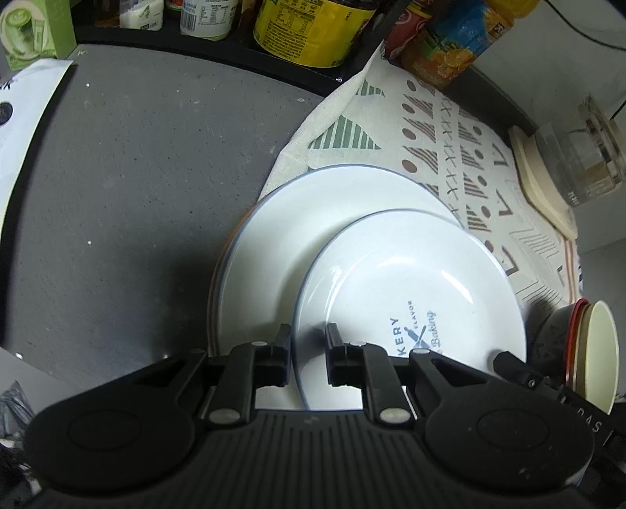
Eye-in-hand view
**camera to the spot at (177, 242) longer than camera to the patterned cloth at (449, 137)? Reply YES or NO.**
NO.

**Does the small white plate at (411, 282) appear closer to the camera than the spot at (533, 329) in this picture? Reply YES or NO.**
YES.

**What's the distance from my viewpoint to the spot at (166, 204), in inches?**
The camera is 7.0 in from the spot at (166, 204).

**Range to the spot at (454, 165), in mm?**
I'd estimate 288 mm.

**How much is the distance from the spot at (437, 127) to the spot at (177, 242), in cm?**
About 30.5 cm.

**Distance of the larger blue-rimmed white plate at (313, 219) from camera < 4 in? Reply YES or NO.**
NO.

